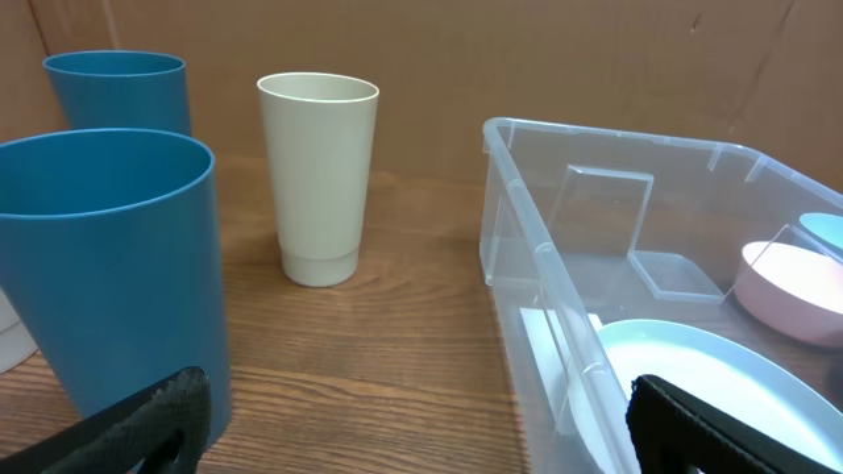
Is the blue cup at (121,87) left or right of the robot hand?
left
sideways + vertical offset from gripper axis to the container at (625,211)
20.9 centimetres right / 9.7 centimetres down
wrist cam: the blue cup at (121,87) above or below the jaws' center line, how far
3.7 centimetres up
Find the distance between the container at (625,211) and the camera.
44.0 centimetres
